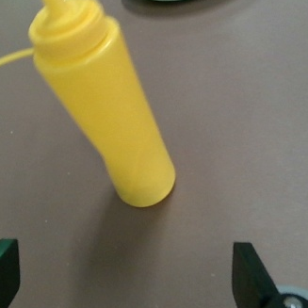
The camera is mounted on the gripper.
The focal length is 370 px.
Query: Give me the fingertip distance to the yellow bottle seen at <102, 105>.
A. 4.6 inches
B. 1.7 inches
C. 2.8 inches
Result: C
